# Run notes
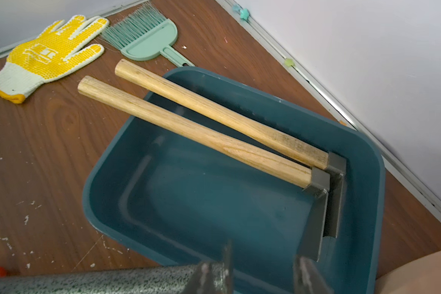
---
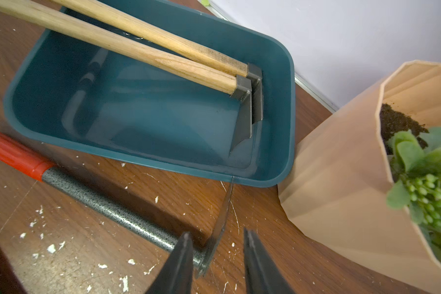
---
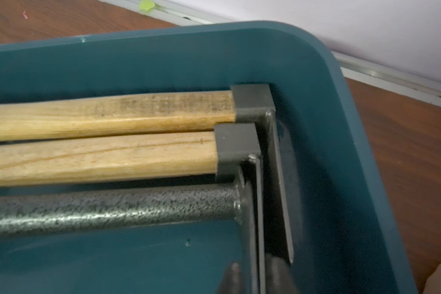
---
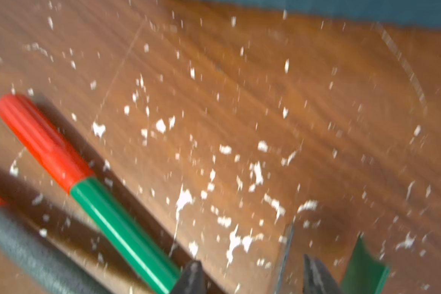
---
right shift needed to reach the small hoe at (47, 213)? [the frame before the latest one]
no
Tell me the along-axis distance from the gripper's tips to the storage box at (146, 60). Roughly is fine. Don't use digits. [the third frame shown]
one hundred twenty-nine millimetres
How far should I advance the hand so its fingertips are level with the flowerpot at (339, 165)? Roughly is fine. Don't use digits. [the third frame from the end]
sixty-five millimetres
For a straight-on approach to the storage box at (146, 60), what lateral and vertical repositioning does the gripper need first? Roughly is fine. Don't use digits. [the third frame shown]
left: eighty millimetres; up: forty-eight millimetres
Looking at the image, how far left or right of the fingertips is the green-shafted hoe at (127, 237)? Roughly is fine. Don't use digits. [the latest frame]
left: ninety-nine millimetres
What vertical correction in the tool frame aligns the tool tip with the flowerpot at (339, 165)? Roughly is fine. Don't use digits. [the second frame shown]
up: nine millimetres
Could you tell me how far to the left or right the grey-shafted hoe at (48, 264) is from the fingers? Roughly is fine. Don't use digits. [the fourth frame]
left: one hundred forty-seven millimetres
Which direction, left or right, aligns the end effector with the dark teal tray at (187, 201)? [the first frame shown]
left
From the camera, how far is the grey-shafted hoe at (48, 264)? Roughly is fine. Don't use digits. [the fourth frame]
one hundred eighty-one millimetres
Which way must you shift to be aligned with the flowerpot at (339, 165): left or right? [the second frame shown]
right
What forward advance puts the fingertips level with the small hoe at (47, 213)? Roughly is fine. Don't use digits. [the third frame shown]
forty-seven millimetres
